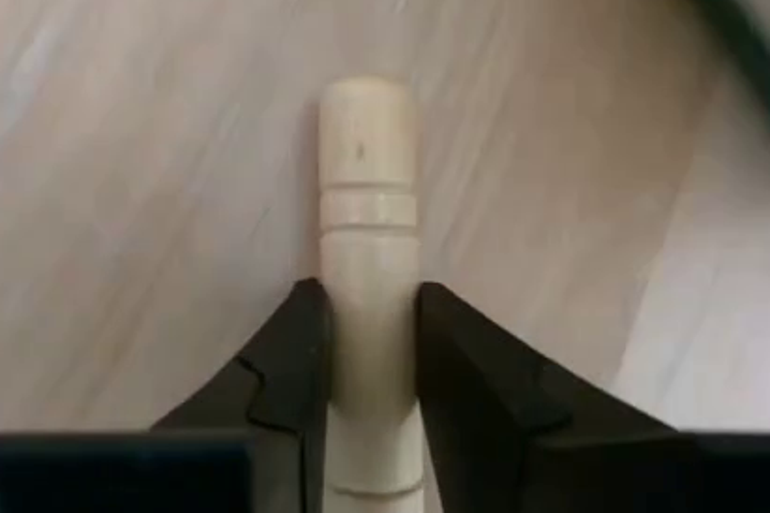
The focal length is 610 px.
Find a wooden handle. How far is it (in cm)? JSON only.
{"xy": [368, 109], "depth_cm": 9.1}
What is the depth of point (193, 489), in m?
0.035
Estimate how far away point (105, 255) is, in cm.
8.4
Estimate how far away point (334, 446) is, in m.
0.094
